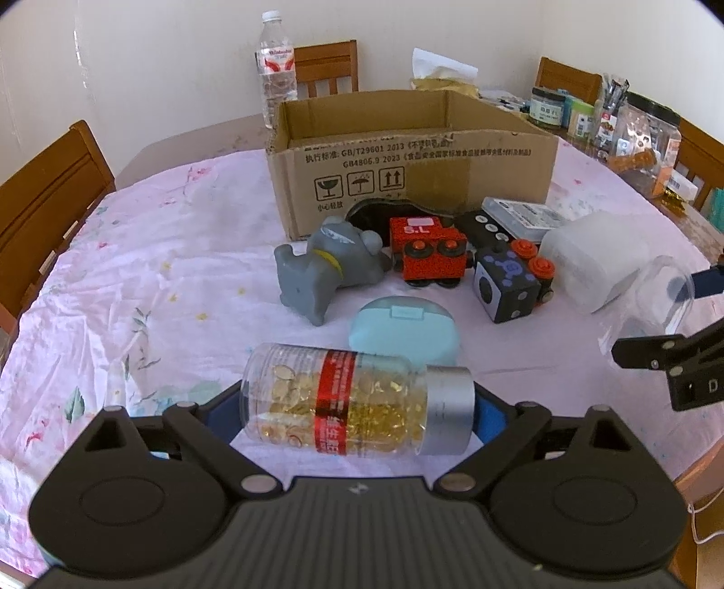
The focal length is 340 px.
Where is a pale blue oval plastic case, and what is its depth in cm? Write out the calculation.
Pixel: (413, 328)
Edges: (355, 316), (460, 343)
Span in pixels = sqrt((460 - 355)^2 + (343 - 316)^2) = 108 px
Real span ≈ 5.8 cm
Depth = focal length * real span / span in pixels = 340 * 5.8 / 108 = 18.3 cm
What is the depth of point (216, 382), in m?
0.175
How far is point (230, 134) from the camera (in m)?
0.527
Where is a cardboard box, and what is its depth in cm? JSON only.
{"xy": [443, 150], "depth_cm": 23.1}
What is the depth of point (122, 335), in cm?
19.6
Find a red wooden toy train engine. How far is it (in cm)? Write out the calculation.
Pixel: (428, 252)
Edges: (392, 252), (467, 252)
Span in pixels = 467 - 392 = 75 px
Real span ≈ 4.9 cm
Depth = focal length * real span / span in pixels = 340 * 4.9 / 75 = 22.2 cm
